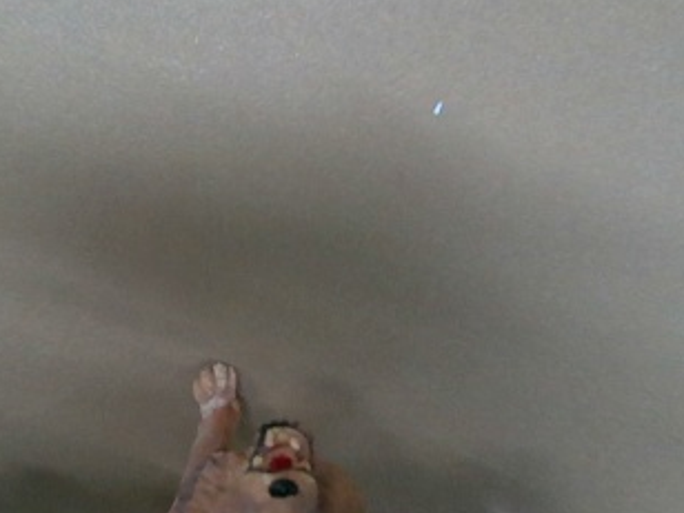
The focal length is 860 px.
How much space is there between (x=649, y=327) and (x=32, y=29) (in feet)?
0.493

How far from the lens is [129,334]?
0.612 ft

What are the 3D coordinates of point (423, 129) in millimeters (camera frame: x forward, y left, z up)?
(183, -17, 27)

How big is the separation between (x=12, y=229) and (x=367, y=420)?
0.090 m

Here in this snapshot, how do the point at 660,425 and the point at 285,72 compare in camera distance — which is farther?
the point at 660,425

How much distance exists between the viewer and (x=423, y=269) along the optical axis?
0.192m

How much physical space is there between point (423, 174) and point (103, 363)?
8.1cm

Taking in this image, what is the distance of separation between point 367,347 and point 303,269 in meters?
0.024

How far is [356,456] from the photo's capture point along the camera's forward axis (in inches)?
7.96

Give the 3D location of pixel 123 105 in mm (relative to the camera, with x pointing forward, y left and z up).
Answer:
(173, 45, 31)

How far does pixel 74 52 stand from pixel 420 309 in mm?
92

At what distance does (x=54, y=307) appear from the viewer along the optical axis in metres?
0.183

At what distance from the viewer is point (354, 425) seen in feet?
0.656

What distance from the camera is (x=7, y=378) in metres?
0.185

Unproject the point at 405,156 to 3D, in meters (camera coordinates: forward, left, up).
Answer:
(0.184, -0.013, 0.021)

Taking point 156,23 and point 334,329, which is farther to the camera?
point 334,329

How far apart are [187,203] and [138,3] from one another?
4.2 cm

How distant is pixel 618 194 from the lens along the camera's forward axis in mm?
193

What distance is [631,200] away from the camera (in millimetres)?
194

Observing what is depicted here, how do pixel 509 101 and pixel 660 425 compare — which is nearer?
pixel 509 101

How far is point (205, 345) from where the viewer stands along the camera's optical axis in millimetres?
190
